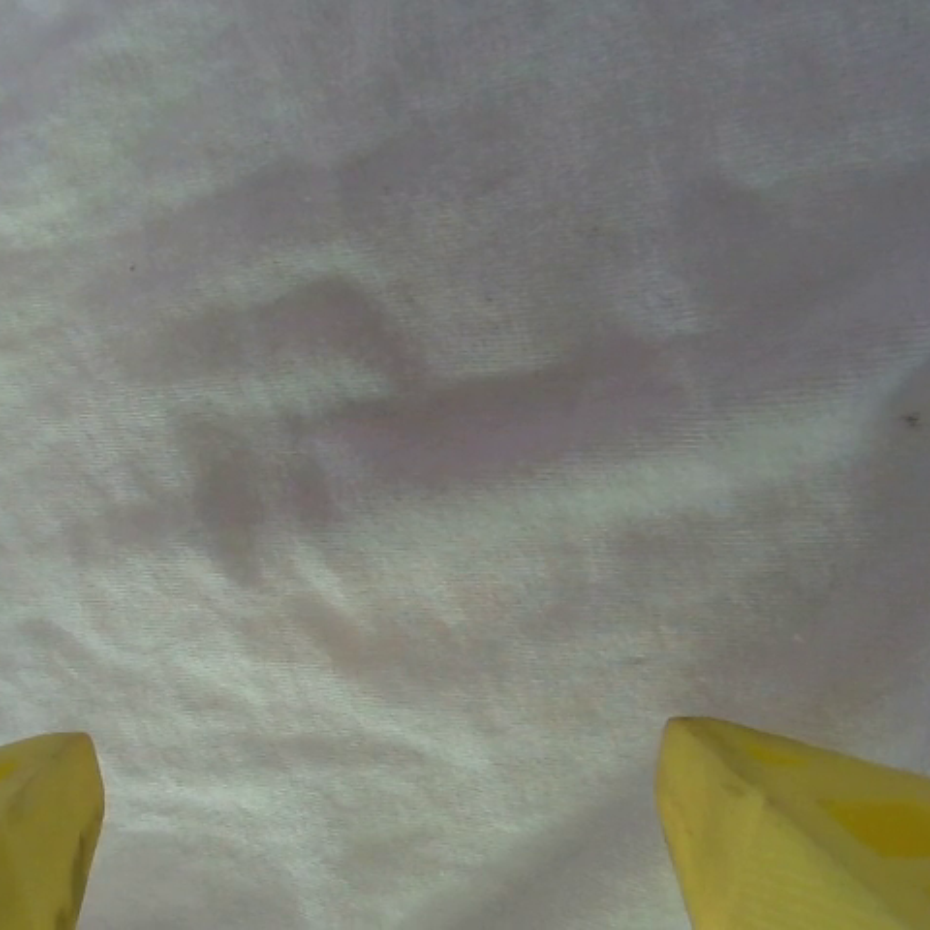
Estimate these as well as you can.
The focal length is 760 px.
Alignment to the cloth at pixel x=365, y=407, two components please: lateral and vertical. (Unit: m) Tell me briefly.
Move 0.002m left and 0.033m up.

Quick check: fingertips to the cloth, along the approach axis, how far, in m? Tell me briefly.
0.036m.

